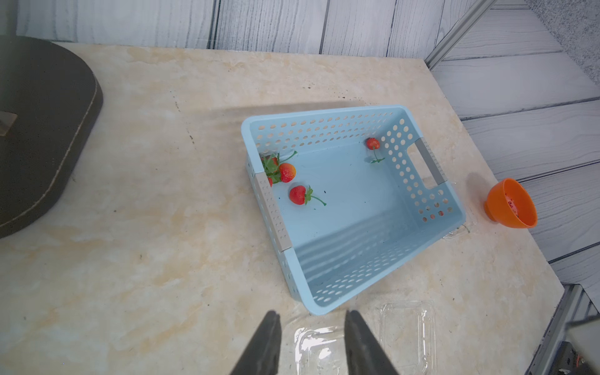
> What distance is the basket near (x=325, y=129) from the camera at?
In camera coordinates, the basket near (x=325, y=129) has a depth of 31.2 cm.
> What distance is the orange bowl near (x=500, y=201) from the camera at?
In camera coordinates, the orange bowl near (x=500, y=201) has a depth of 44.7 cm.
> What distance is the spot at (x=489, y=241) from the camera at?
In camera coordinates, the spot at (x=489, y=241) has a depth of 45.6 cm.
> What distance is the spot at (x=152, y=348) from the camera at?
In camera coordinates, the spot at (x=152, y=348) has a depth of 19.8 cm.
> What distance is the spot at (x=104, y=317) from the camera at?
In camera coordinates, the spot at (x=104, y=317) has a depth of 19.3 cm.
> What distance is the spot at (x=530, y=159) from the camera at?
In camera coordinates, the spot at (x=530, y=159) has a depth of 55.5 cm.
